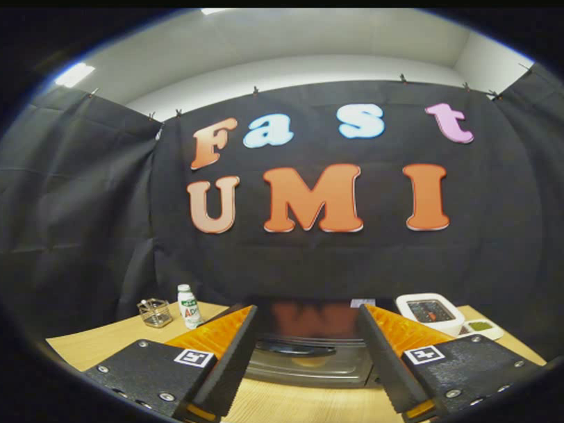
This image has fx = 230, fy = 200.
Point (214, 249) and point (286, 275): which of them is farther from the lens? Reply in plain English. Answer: In this photo, of point (214, 249) and point (286, 275), the more distant one is point (214, 249).
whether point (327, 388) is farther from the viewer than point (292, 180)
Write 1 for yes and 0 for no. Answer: 0
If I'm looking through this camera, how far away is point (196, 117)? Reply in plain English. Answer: Point (196, 117) is at a depth of 1177 millimeters.
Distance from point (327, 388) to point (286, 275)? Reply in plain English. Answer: The actual distance between point (286, 275) and point (327, 388) is close to 632 millimeters.
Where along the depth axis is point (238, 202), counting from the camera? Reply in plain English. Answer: Point (238, 202) is at a depth of 1021 millimeters.
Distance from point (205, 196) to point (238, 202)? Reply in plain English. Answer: Measured point to point, point (238, 202) and point (205, 196) are 210 millimeters apart.
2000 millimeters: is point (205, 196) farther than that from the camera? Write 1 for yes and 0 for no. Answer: 0
